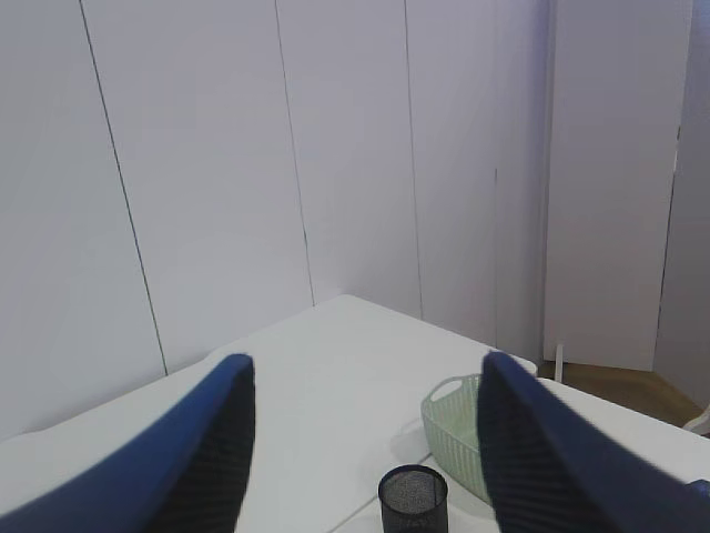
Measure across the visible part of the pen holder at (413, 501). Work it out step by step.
Actual size ≈ 8.2 cm
Opposite edges: (378, 498), (446, 498)
Size in the image = 446 - 378 = 68 px
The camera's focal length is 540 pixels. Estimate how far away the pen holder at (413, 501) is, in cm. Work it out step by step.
Distance = focal length * actual size / size in the image = 540 * 8.2 / 68 = 65.1 cm
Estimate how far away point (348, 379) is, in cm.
108.1
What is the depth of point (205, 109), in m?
1.125
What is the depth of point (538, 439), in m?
0.085
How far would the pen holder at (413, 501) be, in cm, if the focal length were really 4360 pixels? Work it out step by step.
Distance = focal length * actual size / size in the image = 4360 * 8.2 / 68 = 525.8 cm
